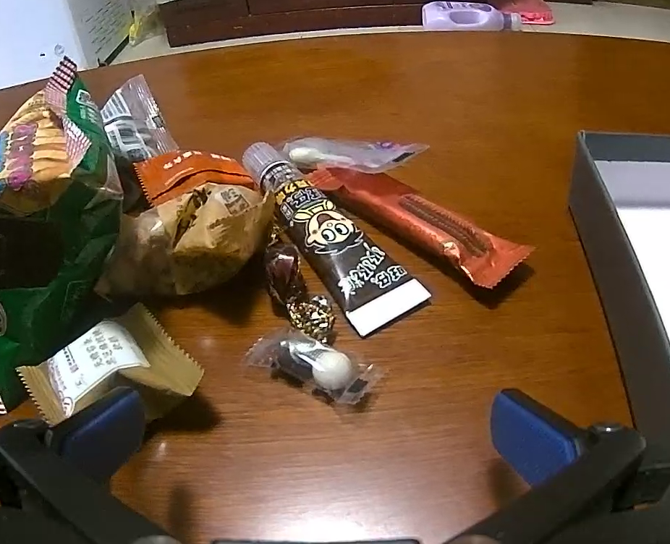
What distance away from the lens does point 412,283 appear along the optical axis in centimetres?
24.3

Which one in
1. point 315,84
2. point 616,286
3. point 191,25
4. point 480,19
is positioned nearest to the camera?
point 616,286

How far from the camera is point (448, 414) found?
0.200 m

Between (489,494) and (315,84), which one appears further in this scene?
(315,84)

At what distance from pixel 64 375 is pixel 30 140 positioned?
0.096 m

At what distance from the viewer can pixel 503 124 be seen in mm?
349

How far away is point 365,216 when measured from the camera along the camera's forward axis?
28.3 centimetres

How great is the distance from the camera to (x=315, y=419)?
0.203m

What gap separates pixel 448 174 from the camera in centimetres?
31.2

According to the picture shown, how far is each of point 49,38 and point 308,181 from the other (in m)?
1.821

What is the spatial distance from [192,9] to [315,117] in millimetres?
1687

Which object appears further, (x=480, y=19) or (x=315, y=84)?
(x=480, y=19)

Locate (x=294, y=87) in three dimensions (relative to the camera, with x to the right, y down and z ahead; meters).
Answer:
(-0.033, -0.151, 0.422)

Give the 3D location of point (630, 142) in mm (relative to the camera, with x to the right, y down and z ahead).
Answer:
(152, -65, 241)

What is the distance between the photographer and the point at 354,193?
0.279 m

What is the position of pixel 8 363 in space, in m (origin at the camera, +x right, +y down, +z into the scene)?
(-0.141, 0.041, 0.201)

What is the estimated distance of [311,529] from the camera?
0.557 feet

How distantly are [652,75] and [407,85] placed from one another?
230 mm

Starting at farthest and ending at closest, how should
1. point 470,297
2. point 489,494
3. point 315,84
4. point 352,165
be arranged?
point 315,84, point 352,165, point 470,297, point 489,494

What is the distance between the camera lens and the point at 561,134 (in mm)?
334

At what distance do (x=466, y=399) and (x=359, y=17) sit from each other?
180.7 centimetres

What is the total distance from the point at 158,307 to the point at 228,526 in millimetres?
121

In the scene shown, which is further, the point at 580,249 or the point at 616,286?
the point at 580,249
